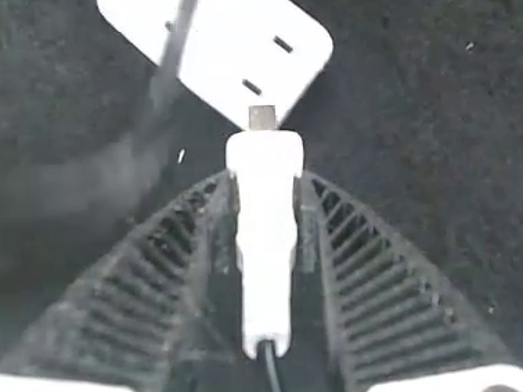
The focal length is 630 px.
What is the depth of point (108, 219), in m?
0.160
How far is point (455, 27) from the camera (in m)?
0.158
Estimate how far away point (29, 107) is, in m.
0.160
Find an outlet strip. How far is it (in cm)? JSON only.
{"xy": [213, 31], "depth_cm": 15.0}
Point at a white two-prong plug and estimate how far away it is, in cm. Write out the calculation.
Pixel: (264, 247)
Edge pixels: (264, 130), (264, 340)
Span in pixels = 340 − 130 = 210 px
Actual span ≈ 4.1 cm
Distance = focal length × actual span ÷ span in pixels = 630 × 4.1 ÷ 210 = 12.3 cm
